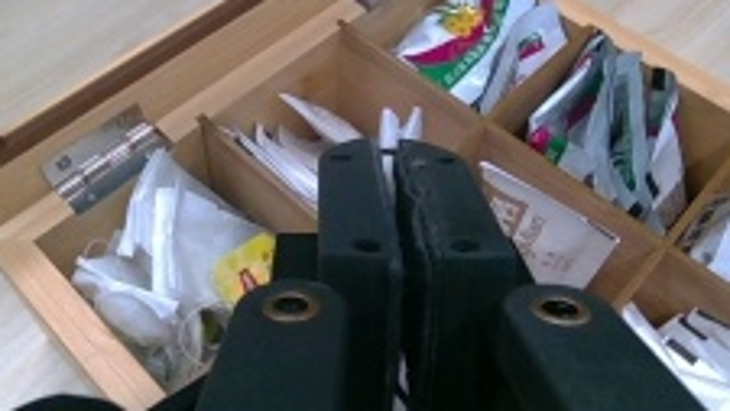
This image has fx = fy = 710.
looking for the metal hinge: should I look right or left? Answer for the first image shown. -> left
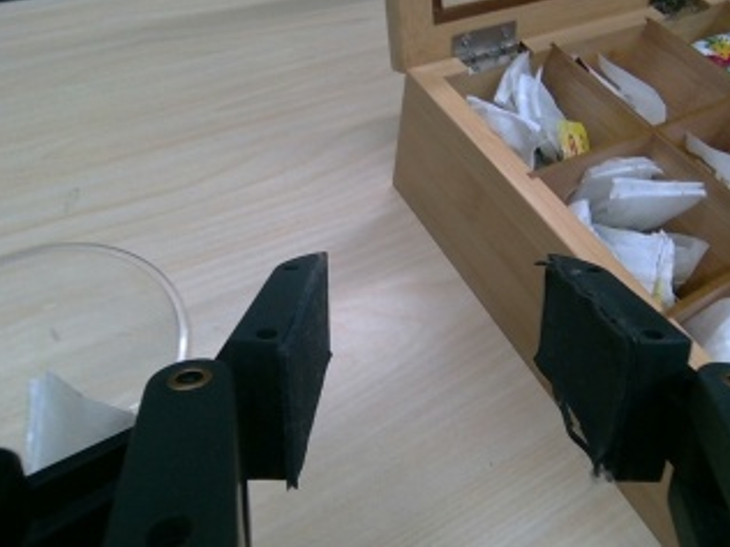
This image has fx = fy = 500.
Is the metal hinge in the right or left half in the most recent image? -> right
